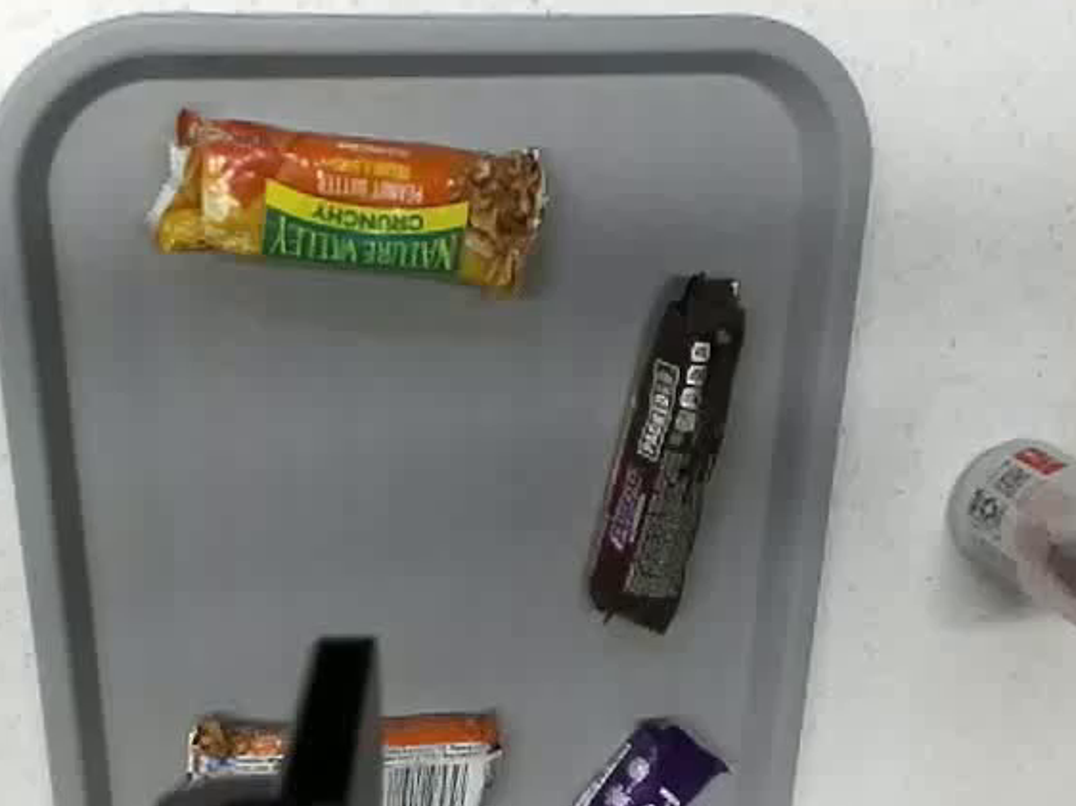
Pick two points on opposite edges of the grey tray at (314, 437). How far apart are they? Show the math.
True size: about 31.1 cm
Edges: (7, 413), (826, 515)
Size in pixels = sqrt((826 - 7)^2 + (515 - 413)^2) = 825 px
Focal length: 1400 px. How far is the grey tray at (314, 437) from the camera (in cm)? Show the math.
Depth = focal length * true size / size in pixels = 1400 * 31.1 / 825 = 52.8 cm
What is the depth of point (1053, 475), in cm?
56.3
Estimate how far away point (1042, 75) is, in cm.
53.0
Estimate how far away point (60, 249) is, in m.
0.446
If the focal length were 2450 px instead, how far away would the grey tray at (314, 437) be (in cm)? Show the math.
Depth = focal length * true size / size in pixels = 2450 * 31.1 / 825 = 92.4 cm
